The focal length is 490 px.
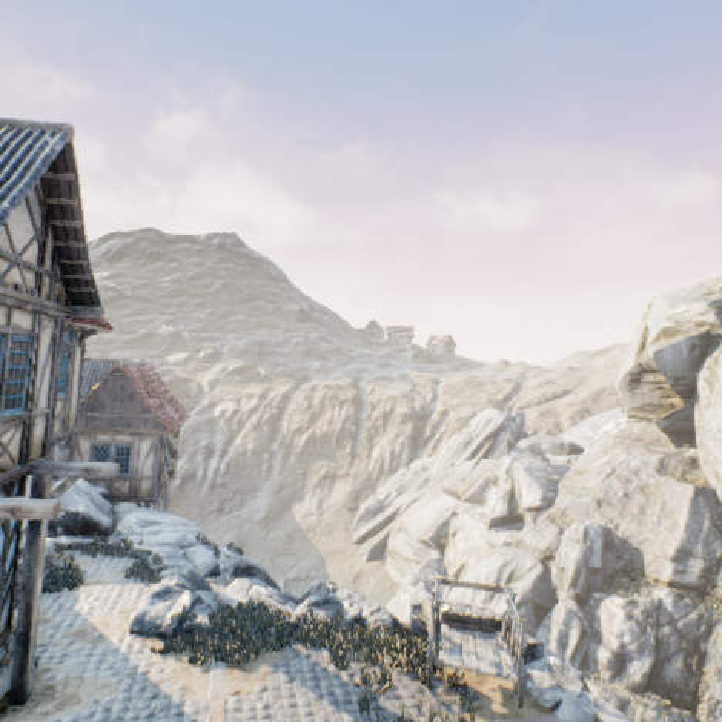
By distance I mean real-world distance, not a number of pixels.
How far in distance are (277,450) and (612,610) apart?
34.1 metres

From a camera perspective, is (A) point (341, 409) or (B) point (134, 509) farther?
(A) point (341, 409)

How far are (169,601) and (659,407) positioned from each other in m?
31.5

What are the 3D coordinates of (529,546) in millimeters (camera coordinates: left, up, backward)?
(-9797, -10846, -31199)

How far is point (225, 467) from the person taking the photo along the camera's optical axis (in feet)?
158

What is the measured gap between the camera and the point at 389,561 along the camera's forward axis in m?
37.9

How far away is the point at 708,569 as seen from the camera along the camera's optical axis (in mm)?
24956

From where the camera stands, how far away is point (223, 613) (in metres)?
11.3

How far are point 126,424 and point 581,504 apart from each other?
25.9 m

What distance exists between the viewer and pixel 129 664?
10.1 m

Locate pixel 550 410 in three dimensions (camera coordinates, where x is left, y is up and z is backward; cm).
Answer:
(-1971, -502, -5439)

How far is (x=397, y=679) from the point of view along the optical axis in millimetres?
10454

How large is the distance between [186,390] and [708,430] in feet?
174

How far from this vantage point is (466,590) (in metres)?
30.0

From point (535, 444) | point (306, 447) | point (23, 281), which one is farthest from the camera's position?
point (306, 447)

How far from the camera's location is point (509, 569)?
30.2m

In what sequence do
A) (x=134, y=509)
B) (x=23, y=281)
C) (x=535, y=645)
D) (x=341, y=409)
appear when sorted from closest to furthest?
(x=23, y=281) → (x=535, y=645) → (x=134, y=509) → (x=341, y=409)

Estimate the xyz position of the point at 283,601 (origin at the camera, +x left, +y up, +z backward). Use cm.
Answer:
(206, -611, -1302)

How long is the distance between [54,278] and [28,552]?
504cm

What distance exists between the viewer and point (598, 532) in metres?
28.0

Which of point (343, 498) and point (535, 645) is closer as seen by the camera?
point (535, 645)

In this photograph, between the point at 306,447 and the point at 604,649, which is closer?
the point at 604,649

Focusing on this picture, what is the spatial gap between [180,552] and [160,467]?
7.09 meters
